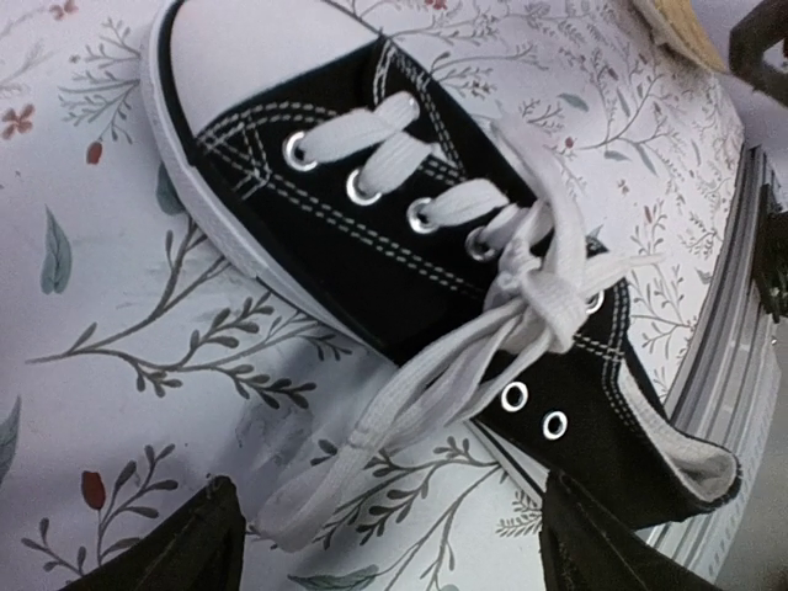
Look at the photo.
- the shoe @ (414,227) ahead of fingertips along the gripper's axis: 4 cm
- left-right and up-down from the gripper axis to the shoe @ (414,227): Right by 1 cm, up by 6 cm
